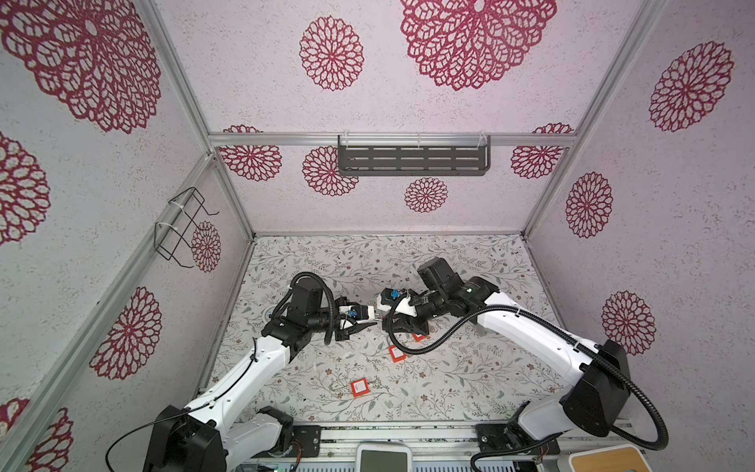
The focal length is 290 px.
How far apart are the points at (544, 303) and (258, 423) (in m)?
0.955
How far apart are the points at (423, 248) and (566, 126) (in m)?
0.618
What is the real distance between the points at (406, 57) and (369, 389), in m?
0.921
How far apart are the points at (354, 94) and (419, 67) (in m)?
0.195
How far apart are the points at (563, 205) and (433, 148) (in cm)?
52.9
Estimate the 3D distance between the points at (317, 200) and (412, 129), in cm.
44.4
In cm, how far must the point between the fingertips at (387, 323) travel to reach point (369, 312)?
12.5
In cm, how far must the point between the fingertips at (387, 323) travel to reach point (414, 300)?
13.5
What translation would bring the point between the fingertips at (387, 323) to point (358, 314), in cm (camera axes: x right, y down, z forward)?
-6.7, -4.5, -12.3
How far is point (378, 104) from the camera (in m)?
0.873
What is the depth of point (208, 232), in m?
0.983
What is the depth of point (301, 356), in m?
0.906
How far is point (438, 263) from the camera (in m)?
0.609
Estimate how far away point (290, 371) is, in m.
0.875
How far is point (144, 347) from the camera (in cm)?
71.0
